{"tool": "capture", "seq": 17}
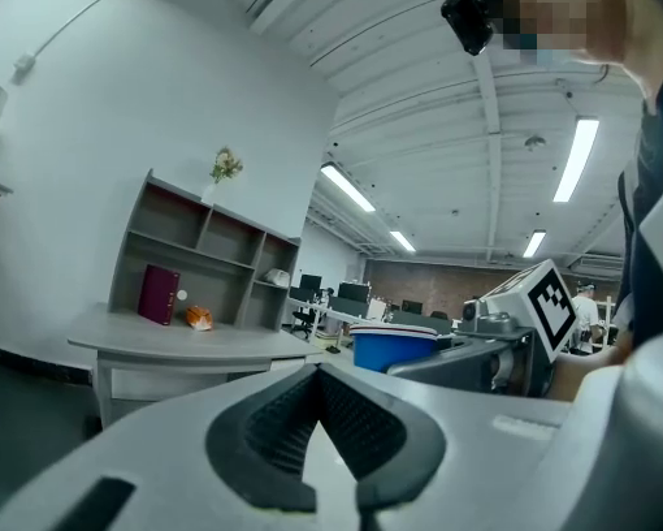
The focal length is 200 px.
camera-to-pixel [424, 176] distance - 2.6 metres
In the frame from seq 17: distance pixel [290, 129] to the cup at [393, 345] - 1.5 metres
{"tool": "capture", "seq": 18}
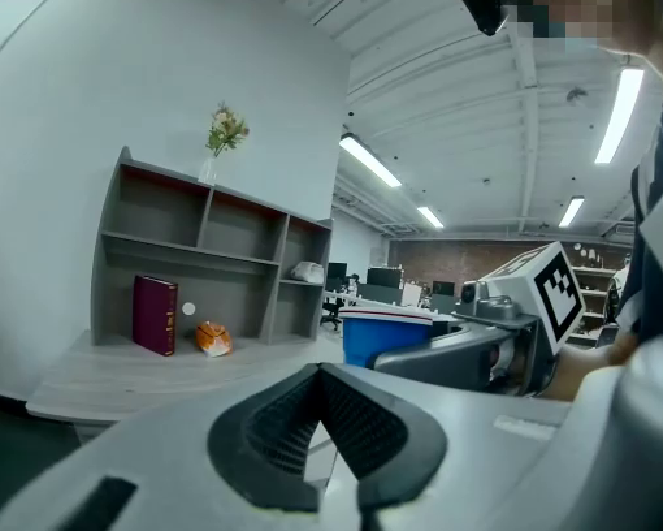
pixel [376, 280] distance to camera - 3.2 metres
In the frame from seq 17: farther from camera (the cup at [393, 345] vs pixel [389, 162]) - Pixel [389, 162]
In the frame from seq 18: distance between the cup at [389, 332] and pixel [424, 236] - 5.7 metres
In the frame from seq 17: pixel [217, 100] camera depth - 0.8 metres
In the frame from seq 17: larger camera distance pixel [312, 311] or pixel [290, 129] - Pixel [312, 311]
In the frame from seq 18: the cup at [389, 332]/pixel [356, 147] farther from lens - Pixel [356, 147]
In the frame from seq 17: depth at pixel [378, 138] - 2.1 metres
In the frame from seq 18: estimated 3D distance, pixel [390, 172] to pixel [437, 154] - 0.8 metres
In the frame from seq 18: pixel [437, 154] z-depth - 2.4 metres
